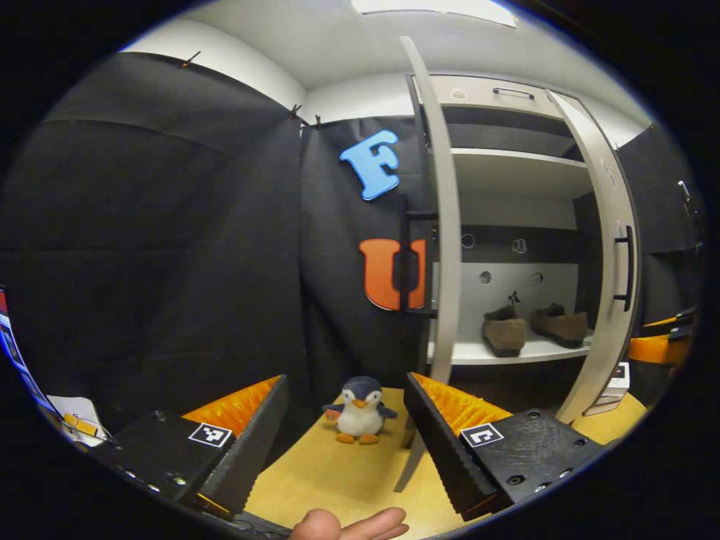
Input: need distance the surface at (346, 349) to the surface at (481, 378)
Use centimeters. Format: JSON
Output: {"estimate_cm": 54.5}
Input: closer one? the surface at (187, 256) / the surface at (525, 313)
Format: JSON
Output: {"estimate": "surface at (187, 256)"}
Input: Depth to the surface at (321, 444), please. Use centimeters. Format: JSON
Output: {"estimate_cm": 45.5}
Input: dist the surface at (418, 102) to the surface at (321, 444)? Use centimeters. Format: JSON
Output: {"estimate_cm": 94.7}
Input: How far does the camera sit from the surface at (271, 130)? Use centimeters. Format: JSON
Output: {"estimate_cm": 69.2}
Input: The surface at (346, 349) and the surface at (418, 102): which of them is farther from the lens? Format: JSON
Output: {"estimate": "surface at (346, 349)"}
